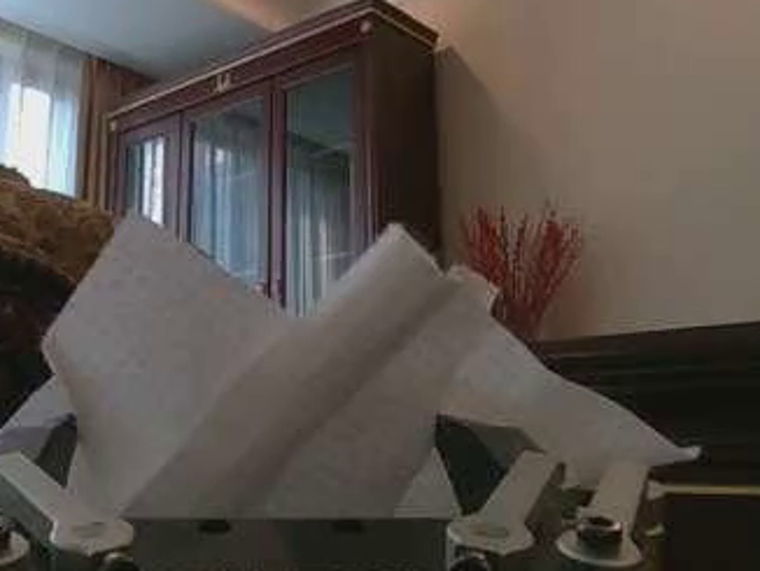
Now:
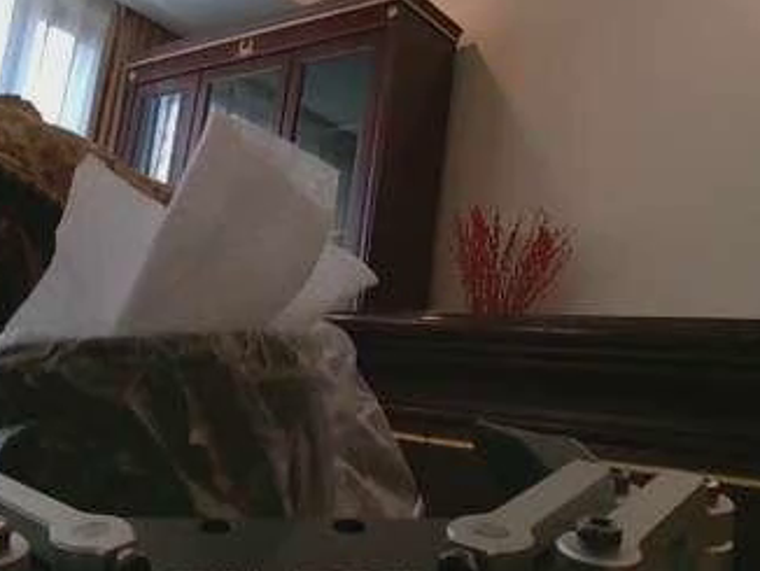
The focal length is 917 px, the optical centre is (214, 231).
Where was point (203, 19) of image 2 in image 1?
[177, 59]
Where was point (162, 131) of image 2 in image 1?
[149, 177]
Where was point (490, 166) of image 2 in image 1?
[487, 167]
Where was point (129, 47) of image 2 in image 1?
[106, 98]
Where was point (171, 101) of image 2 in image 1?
[155, 146]
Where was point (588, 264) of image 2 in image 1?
[602, 252]
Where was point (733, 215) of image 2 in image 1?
[741, 183]
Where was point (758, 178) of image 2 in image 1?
out of view
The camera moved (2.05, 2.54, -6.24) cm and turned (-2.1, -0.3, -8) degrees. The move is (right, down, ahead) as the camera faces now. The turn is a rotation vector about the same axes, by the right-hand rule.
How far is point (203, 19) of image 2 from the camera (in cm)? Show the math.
Same point in image 1: (177, 59)
Lens distortion: small
Corrected for the turn = (177, 59) rotated by (2.1, 0.3, 8) degrees = (208, 21)
Parallax in x = 208 - 203 = 5 px, too small to triangulate
Depth: about 445.2 cm
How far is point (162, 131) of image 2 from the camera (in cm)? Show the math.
Same point in image 1: (149, 177)
Lens distortion: small
Corrected for the turn = (149, 177) rotated by (2.1, 0.3, 8) degrees = (164, 135)
Parallax in y = 135 - 131 = 4 px, too small to triangulate
Depth: about 418.9 cm
